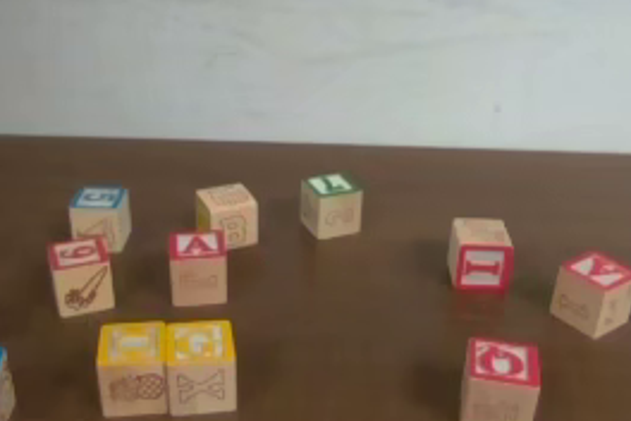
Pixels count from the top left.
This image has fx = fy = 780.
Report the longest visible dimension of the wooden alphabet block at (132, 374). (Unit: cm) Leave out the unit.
4.1
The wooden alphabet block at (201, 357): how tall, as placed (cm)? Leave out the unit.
3.4
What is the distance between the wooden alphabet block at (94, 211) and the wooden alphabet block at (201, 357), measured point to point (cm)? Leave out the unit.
17.8
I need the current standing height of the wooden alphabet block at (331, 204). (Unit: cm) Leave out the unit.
3.0
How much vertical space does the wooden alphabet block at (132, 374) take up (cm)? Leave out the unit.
3.4
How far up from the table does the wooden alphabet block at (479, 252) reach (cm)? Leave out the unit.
3.1
